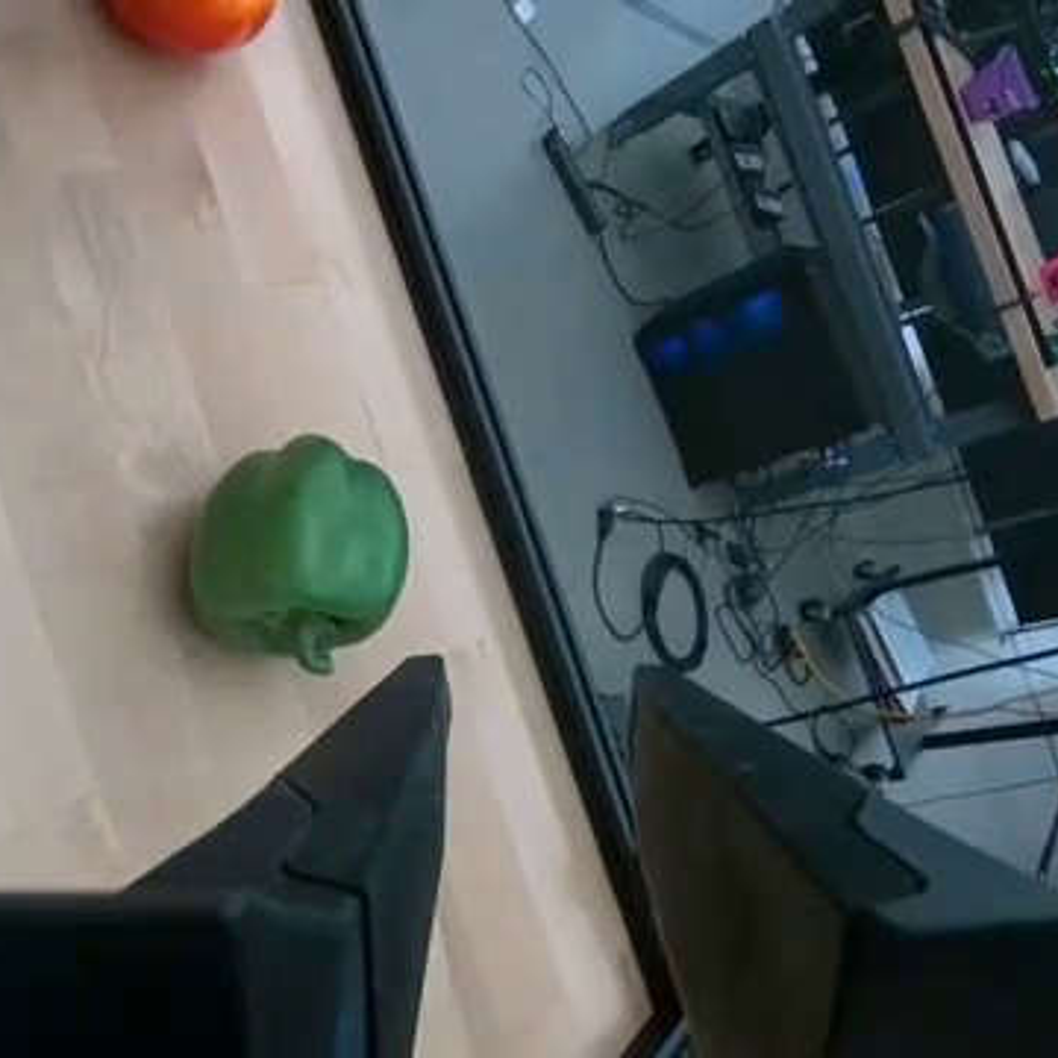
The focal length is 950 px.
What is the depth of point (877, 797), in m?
0.071
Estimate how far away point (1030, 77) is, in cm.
242.9
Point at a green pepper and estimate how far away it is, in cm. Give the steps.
Pixel: (298, 545)
Endpoints: (268, 655), (335, 445)
Apparent span = sqrt((335 - 268)**2 + (655 - 445)**2) = 220 px
Actual span ~ 8.3 cm
Depth = focal length * actual span / apparent span = 950 * 8.3 / 220 = 35.8 cm
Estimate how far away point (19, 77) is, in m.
0.379
